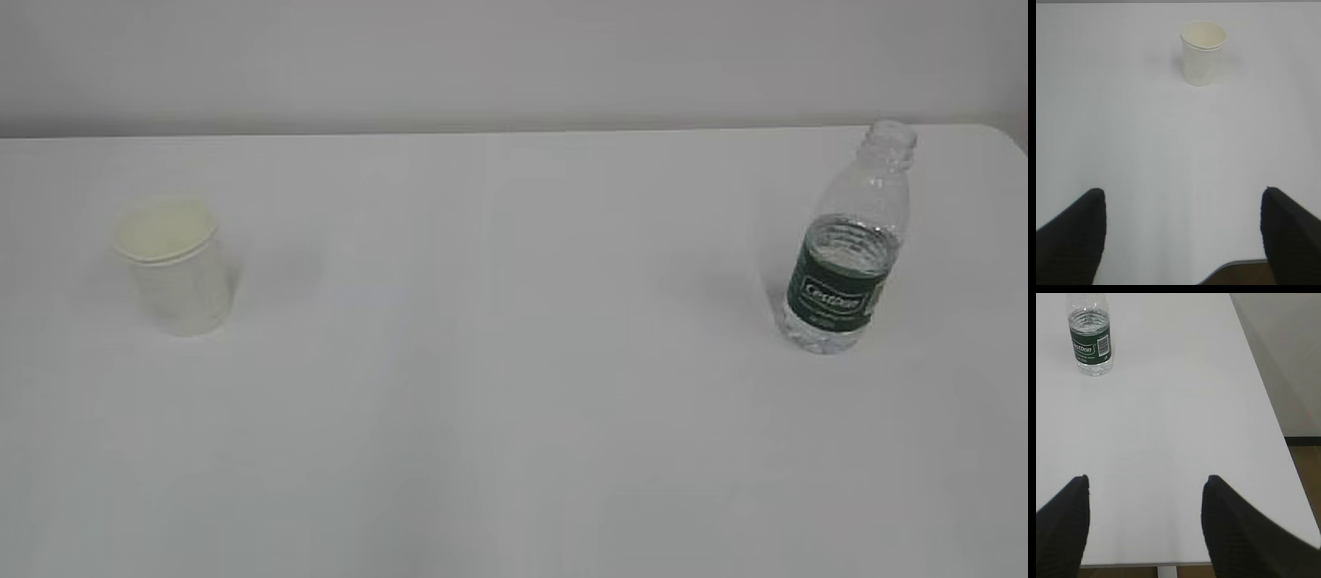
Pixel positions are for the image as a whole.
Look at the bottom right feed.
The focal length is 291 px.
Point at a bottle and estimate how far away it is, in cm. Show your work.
Pixel: (1090, 336)
Edge pixels: (1070, 335), (1110, 332)
Apparent span = sqrt((1110 - 1070)^2 + (335 - 332)^2) = 40 px
Actual span ≈ 5.5 cm
Depth = focal length * actual span / apparent span = 291 * 5.5 / 40 = 40.0 cm
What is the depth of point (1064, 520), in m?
0.09
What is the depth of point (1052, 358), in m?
0.48
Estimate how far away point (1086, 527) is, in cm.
11.1
